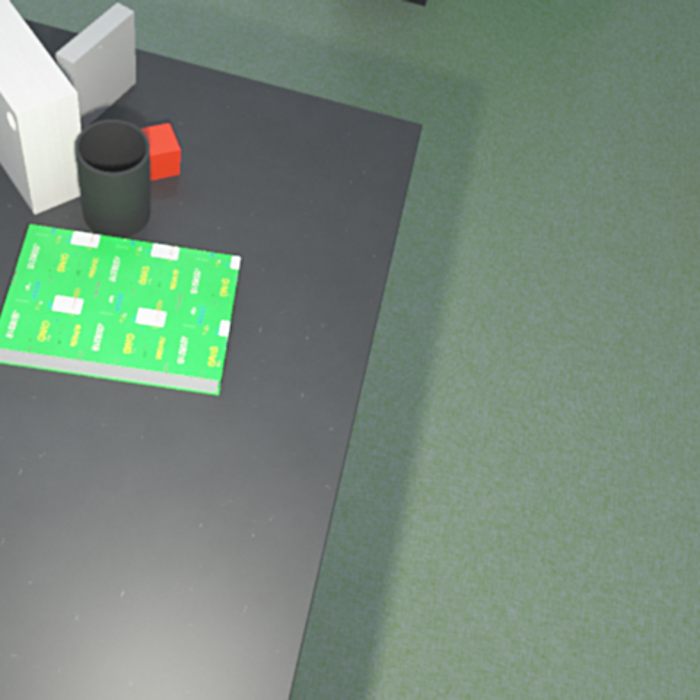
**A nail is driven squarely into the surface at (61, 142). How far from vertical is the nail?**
90°.

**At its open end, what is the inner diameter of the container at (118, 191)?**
0.071 metres.

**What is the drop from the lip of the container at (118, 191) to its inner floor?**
0.104 metres.

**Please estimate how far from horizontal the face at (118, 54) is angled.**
90°.

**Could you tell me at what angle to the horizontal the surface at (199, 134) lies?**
0°.

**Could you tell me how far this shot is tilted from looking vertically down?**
32°.

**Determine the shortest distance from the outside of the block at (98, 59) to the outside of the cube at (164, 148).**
0.073 metres.

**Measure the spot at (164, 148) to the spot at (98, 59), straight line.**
0.128 metres.

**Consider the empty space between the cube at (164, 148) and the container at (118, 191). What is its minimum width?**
0.018 metres.

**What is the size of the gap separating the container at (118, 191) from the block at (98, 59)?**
0.090 metres.

